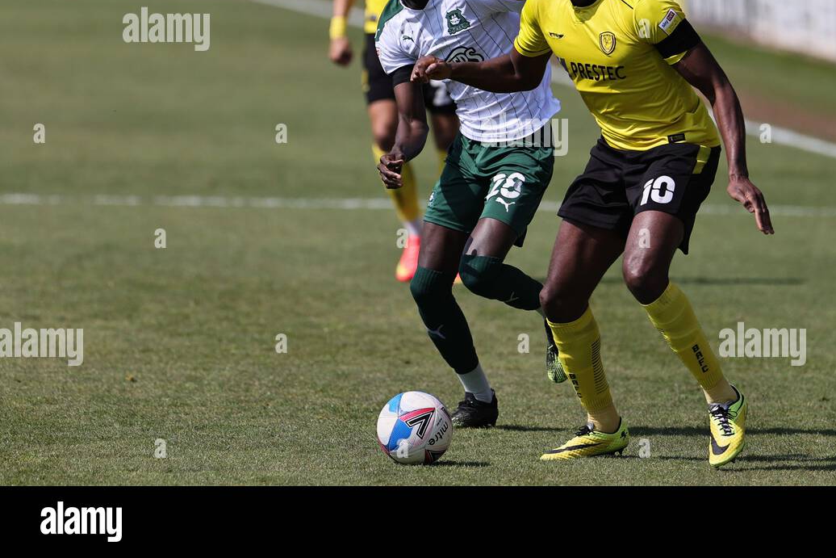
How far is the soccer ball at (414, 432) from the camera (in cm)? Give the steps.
Edge pixels: (376, 427), (453, 427)
Actual size ≈ 30.3 cm
Size in pixels = 453 - 376 = 77 px
Focal length ≈ 1820 px
Distance = focal length · actual size / size in pixels = 1820 · 30.3 / 77 = 716.2 cm
